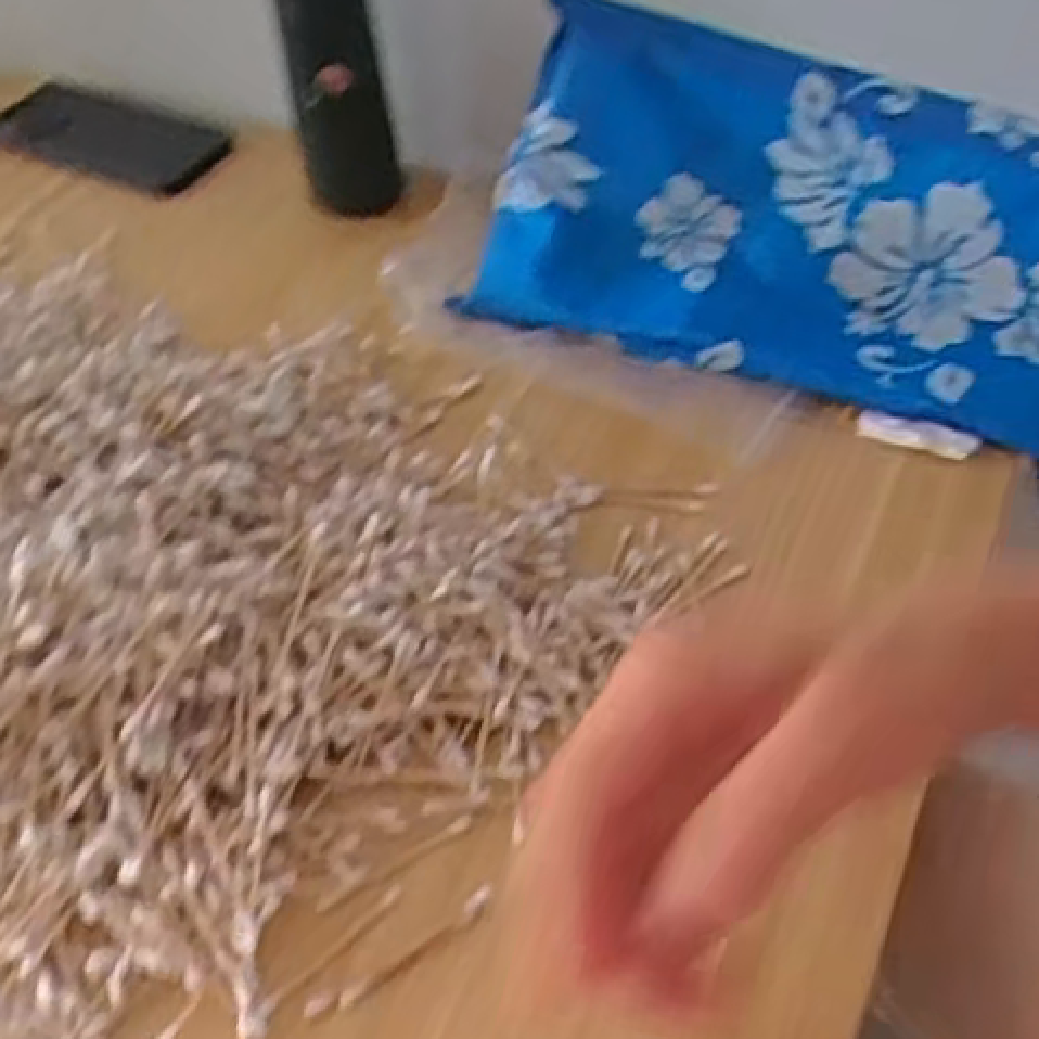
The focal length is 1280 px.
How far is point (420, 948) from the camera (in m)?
0.484
